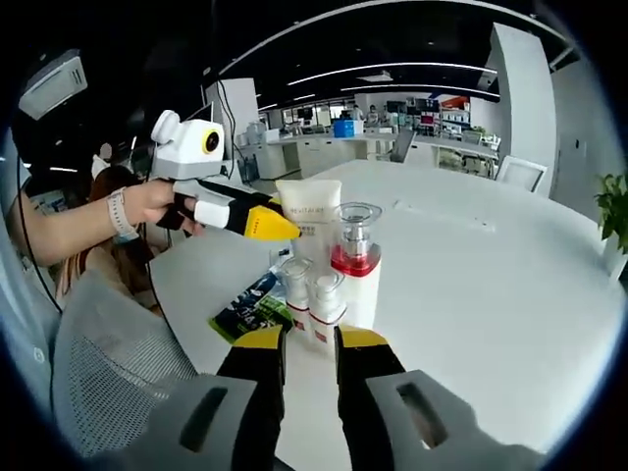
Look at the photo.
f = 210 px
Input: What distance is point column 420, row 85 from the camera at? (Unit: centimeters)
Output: roughly 385.6 centimeters
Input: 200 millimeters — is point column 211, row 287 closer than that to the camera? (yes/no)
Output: no
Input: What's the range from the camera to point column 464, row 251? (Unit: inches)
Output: roughly 12.9 inches
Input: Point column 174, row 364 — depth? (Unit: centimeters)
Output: roughly 19.5 centimeters
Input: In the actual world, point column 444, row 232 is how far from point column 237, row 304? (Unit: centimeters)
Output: roughly 43.9 centimeters
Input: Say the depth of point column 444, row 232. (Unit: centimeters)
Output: roughly 39.3 centimeters
